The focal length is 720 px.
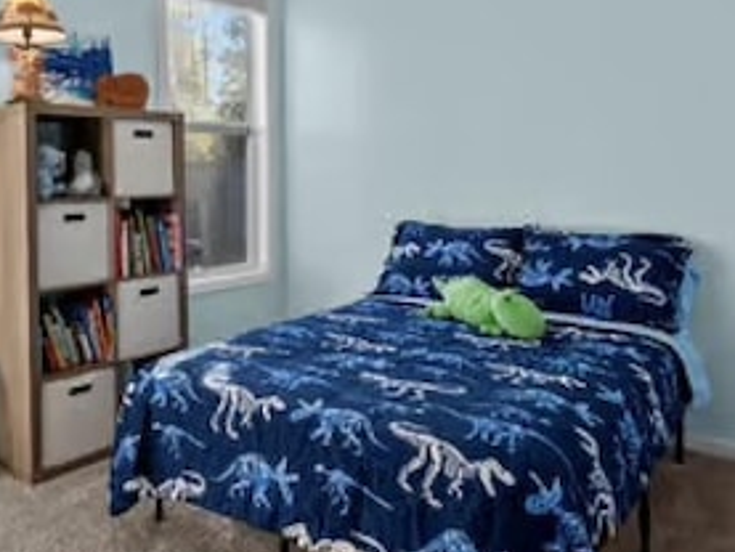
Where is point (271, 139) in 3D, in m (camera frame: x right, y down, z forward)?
(-0.57, -0.80, 4.10)

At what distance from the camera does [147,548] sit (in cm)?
223

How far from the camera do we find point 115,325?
116 inches

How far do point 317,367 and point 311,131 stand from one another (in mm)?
2173

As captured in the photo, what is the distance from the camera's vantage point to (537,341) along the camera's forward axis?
2613 mm

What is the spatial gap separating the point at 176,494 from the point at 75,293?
3.93ft

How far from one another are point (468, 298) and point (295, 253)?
167 centimetres

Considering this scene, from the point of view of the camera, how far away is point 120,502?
2.19 metres

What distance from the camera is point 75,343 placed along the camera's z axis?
2.82m

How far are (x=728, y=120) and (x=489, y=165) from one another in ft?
3.25

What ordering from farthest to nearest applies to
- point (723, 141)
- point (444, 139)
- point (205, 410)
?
1. point (444, 139)
2. point (723, 141)
3. point (205, 410)

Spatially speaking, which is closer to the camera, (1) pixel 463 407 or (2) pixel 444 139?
(1) pixel 463 407

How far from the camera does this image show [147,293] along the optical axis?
10.1ft

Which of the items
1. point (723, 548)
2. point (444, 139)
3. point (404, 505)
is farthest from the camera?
point (444, 139)

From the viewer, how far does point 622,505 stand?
6.51 feet

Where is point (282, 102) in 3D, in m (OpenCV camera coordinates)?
(-0.51, -1.03, 4.13)

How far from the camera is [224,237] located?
13.2 feet

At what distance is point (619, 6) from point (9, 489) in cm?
308

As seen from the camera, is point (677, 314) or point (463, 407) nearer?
point (463, 407)

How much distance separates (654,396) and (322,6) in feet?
8.73

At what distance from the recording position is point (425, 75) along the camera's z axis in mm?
3640

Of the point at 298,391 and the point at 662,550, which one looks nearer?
the point at 298,391

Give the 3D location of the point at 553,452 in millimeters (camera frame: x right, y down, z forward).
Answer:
(390, 374, 1730)
